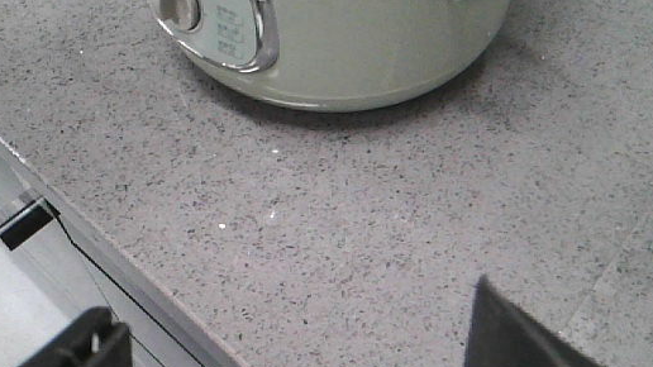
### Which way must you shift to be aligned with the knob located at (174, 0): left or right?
left

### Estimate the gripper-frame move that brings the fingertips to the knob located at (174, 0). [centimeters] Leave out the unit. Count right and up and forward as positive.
(-6.5, 4.1, 26.0)

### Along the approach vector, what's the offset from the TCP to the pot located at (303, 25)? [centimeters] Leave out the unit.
23.6

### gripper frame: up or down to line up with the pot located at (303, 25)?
up

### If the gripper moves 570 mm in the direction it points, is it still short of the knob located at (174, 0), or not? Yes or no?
no

